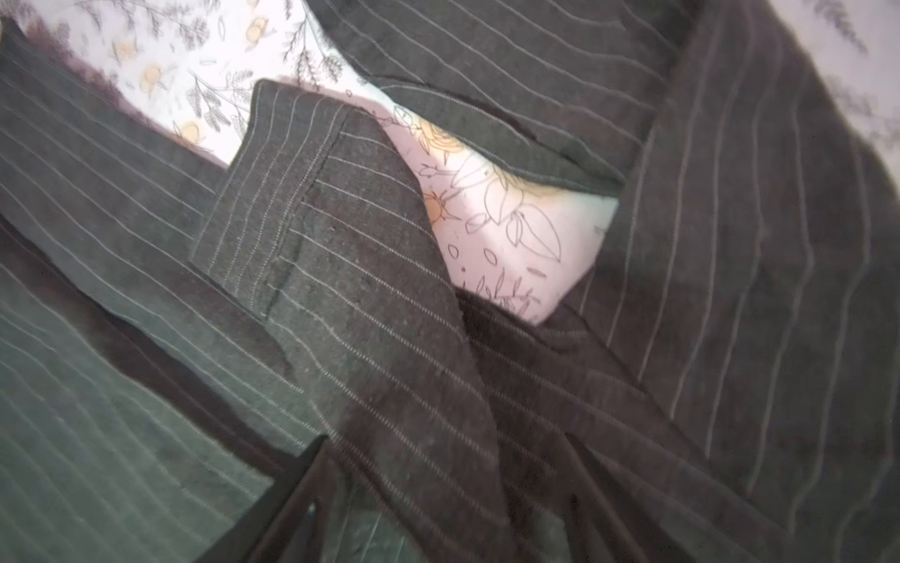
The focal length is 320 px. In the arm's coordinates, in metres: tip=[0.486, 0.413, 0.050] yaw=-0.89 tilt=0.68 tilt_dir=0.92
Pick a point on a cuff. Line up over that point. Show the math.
Cuff: at (263, 195)
Spot straight below the gripper: (452, 433)
Error right in the picture ≈ -0.081 m
Error up in the picture ≈ 0.090 m
Picture right, in the arm's axes = (cos(yaw), sin(yaw)) = (cos(-0.89), sin(-0.89)) = (0.629, -0.777)
Picture up, in the arm's axes = (-sin(yaw), cos(yaw)) = (0.777, 0.629)
Move = error right * picture right + error up * picture up = -0.081 * (0.629, -0.777) + 0.090 * (0.777, 0.629) = (0.019, 0.120) m
New position = tip + move = (0.486, 0.413) + (0.019, 0.120) = (0.505, 0.533) m
Distance to move = sqrt(0.019^2 + 0.120^2) = 0.121 m
Lined up before the move (within 0.02 m)? 0.121 >= 0.02, so no
